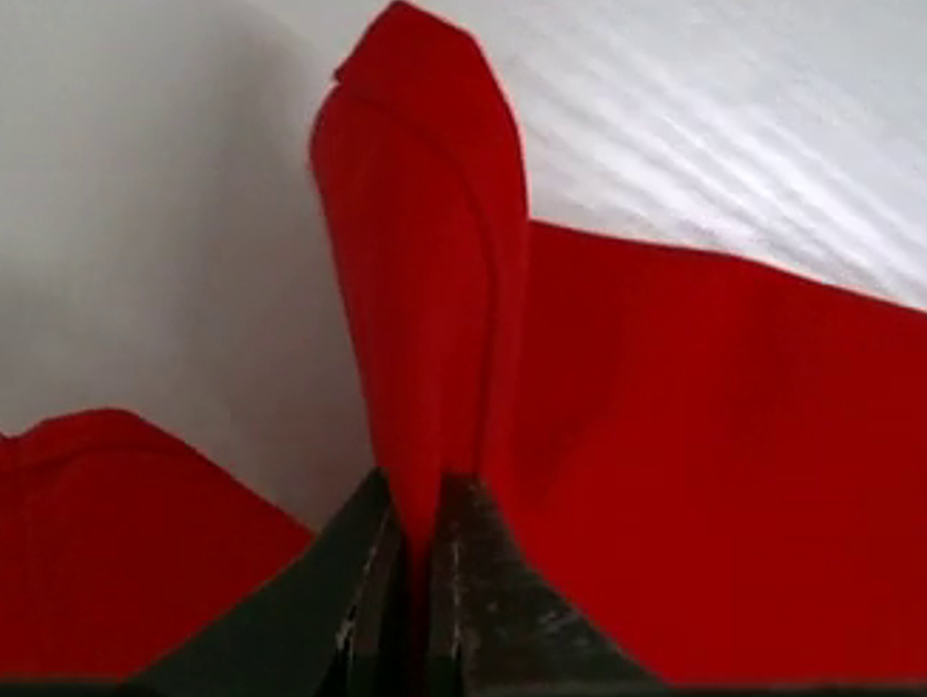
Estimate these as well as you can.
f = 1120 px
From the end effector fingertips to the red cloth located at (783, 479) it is 10.1 cm.
